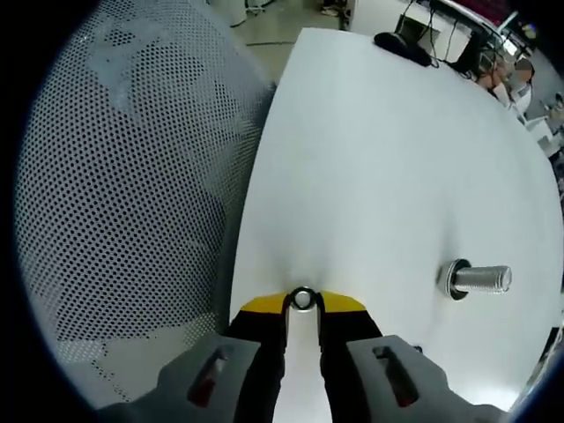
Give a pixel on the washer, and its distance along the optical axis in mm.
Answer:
(302, 299), 121 mm

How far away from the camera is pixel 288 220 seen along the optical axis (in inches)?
5.43

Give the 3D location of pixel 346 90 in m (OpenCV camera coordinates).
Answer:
(0.058, -0.138, 0.172)

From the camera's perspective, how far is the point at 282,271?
129 millimetres

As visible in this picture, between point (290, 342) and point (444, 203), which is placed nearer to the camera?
point (290, 342)

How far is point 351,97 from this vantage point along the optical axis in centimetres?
16.9

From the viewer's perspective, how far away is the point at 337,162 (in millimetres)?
148

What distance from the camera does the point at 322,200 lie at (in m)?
0.14

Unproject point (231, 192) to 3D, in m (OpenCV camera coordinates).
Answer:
(-0.056, -0.018, 0.155)

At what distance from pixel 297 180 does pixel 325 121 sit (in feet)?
0.22

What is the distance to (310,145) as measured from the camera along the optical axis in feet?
0.50

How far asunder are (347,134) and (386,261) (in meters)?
0.11

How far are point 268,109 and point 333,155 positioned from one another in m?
0.10

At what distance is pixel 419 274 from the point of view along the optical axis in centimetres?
12.2

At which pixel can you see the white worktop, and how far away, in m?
(379, 159), 0.148 m

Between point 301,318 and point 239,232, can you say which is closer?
point 301,318

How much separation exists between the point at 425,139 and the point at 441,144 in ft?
0.08

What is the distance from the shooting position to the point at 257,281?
0.13 meters

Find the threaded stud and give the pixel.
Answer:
[476, 279]
